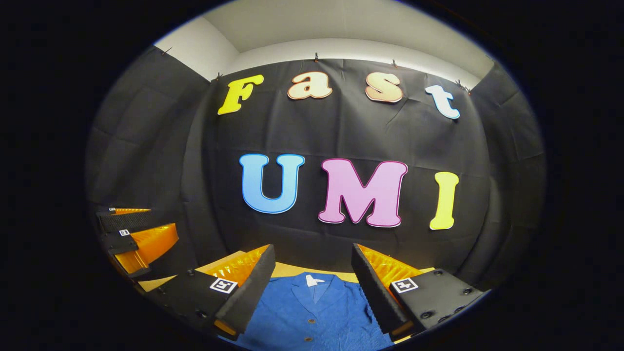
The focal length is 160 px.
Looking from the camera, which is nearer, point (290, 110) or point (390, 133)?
point (390, 133)

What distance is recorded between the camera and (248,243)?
77.6cm

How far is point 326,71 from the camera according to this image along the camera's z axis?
2.216ft

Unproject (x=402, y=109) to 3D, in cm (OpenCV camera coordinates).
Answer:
(43.6, -38.5, 59.8)

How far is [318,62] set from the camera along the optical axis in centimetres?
68.9

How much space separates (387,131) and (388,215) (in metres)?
0.419

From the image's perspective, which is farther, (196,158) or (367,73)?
(196,158)

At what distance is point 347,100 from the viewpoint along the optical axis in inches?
25.39

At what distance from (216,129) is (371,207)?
3.174 feet

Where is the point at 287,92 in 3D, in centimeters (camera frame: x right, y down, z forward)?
(-13.8, -52.8, 70.6)

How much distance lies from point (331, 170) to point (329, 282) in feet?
1.913

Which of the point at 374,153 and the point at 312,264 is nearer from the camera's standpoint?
the point at 374,153

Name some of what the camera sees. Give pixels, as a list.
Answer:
- blue garment (312,312)

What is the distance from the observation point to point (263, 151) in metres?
0.720

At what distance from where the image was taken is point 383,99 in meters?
0.628

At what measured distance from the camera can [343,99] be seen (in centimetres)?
64.7

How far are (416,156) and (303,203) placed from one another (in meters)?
0.562

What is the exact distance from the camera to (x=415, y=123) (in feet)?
1.912
